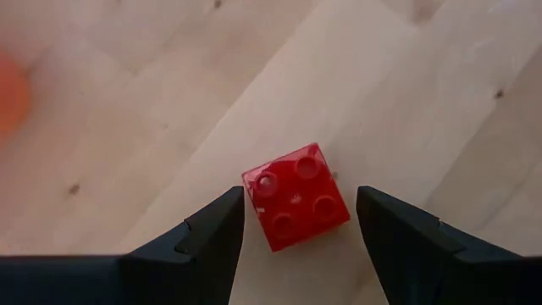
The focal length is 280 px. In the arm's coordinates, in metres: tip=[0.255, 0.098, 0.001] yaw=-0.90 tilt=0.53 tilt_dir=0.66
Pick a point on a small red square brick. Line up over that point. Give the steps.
Small red square brick: at (295, 196)
Spot straight below the gripper: (298, 202)
Offset right in the image ≈ -0.002 m
Offset up in the image ≈ 0.002 m
Image right, in the arm's axes = (cos(yaw), sin(yaw)) = (cos(-0.90), sin(-0.90)) = (0.622, -0.783)
Image up, in the arm's axes = (-sin(yaw), cos(yaw)) = (0.783, 0.622)
Move = offset right * image right + offset up * image up = -0.002 * (0.622, -0.783) + 0.002 * (0.783, 0.622) = (0.000, 0.003) m
Target = tip + move = (0.255, 0.098) + (0.000, 0.003) = (0.255, 0.101) m
Length of the move = sqrt(0.000^2 + 0.003^2) = 0.003 m
Lined up already (within 0.02 m)? 0.003 < 0.02, so yes
